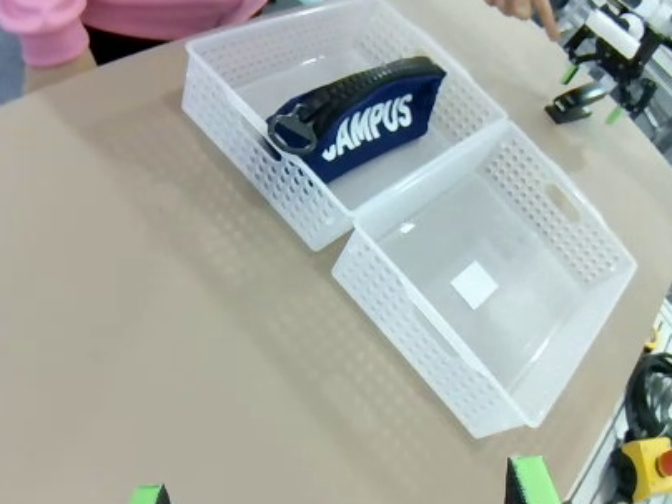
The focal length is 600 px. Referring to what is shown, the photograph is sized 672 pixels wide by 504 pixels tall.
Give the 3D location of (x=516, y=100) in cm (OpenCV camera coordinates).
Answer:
(26.0, -22.0, 82.9)

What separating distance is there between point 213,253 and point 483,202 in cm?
32.4

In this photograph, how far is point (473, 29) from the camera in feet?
2.96

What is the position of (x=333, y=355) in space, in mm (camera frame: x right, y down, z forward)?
(-2, 82, 478)

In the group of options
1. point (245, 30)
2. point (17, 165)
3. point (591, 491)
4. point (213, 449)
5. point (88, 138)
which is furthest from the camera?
point (591, 491)

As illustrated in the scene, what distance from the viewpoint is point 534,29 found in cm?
101.9

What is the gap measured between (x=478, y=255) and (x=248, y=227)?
24.4 centimetres

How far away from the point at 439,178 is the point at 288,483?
31.9cm

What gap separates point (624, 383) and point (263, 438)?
42.9cm

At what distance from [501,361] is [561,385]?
8.7 centimetres

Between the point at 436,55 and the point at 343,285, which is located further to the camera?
the point at 436,55

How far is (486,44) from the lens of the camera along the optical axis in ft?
2.93

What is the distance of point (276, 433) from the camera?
0.42 meters

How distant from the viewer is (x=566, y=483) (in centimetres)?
51.1

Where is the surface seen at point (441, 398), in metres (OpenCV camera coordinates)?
(0.092, 0.123, 0.499)

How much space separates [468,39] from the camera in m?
0.87

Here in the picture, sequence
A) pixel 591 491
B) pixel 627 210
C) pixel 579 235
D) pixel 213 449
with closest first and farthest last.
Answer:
pixel 213 449 < pixel 579 235 < pixel 591 491 < pixel 627 210

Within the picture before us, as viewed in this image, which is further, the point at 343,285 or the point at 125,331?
the point at 343,285

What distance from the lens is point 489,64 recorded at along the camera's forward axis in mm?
859

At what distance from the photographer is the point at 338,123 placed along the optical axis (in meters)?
0.52

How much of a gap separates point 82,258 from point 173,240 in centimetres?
7.6

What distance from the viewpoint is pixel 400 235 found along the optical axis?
1.892 ft

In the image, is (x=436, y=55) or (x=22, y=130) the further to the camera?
(x=436, y=55)
